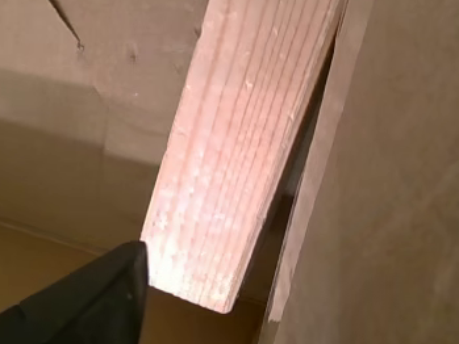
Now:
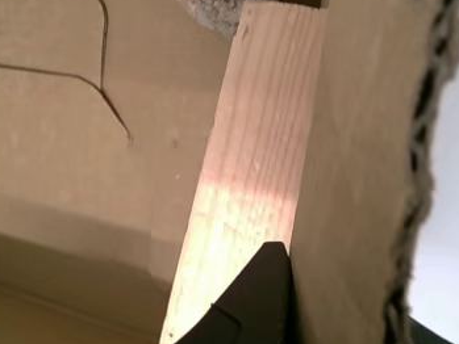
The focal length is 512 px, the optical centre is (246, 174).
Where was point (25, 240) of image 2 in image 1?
out of view
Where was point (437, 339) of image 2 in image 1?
on the gripper
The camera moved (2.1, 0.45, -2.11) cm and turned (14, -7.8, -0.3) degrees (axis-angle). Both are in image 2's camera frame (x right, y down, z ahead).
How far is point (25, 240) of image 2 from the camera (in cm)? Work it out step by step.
Match in image 1: out of view, so can't triangulate
Depth ≈ 28.3 cm
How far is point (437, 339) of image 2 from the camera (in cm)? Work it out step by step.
Match in image 1: it moves with the camera, so can't triangulate
Depth ≈ 6.5 cm
